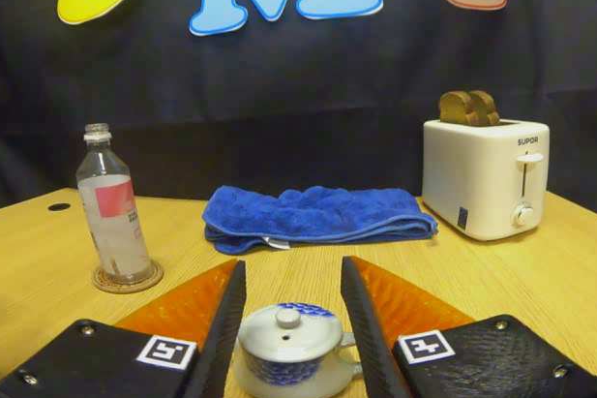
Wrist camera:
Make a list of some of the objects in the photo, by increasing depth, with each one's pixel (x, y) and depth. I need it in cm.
clear plastic bottle: [104, 188]; 26.4 cm
white toaster: [490, 183]; 30.0 cm
blue towel: [236, 220]; 42.6 cm

